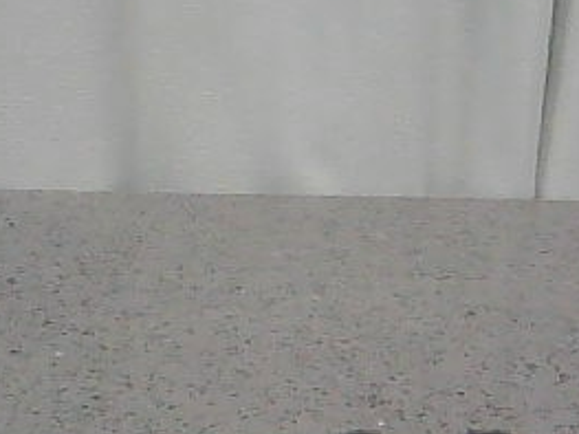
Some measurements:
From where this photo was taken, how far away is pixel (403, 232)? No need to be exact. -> About 61 cm.
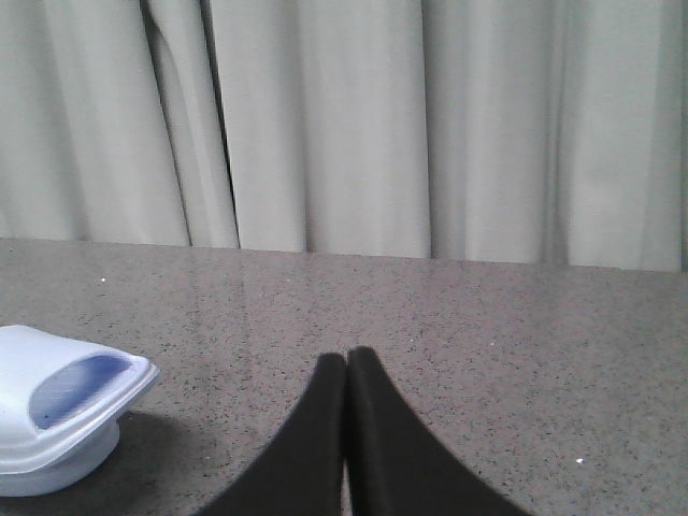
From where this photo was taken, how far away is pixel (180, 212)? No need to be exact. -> About 74 cm.
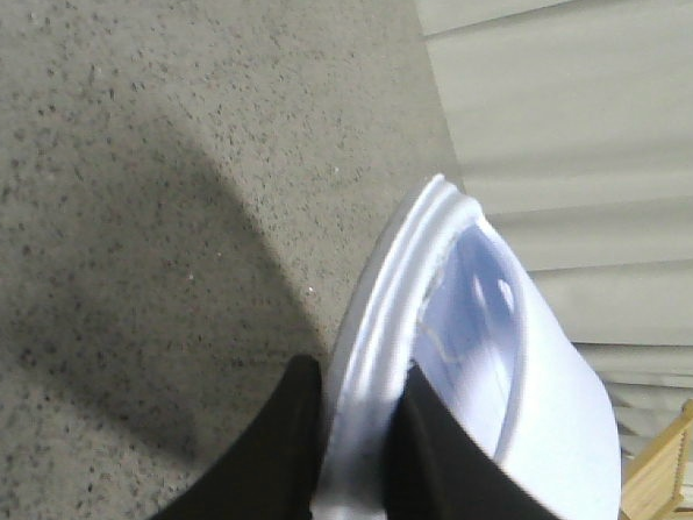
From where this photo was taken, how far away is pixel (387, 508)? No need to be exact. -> About 10 cm.
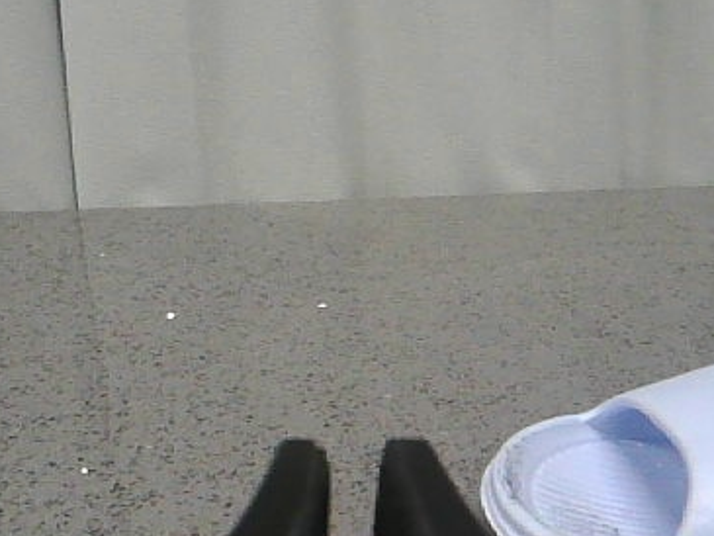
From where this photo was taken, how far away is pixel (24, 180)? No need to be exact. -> About 63 cm.
